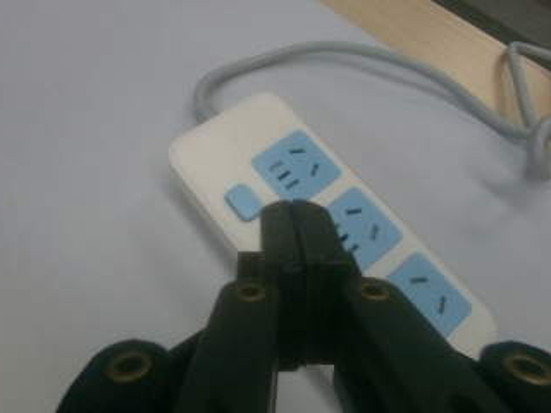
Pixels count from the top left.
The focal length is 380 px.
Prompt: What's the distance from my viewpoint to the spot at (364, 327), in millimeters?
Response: Somewhere near 64 millimeters.

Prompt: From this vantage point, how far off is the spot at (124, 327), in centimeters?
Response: I'd say 17.8 centimeters.

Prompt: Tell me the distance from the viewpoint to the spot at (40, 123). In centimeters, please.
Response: Around 22.1 centimeters.

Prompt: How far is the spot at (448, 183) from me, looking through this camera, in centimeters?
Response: It's roughly 22.9 centimeters from the lens.

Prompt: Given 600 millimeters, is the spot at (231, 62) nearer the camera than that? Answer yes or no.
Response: yes

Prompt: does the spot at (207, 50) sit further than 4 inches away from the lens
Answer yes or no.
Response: yes

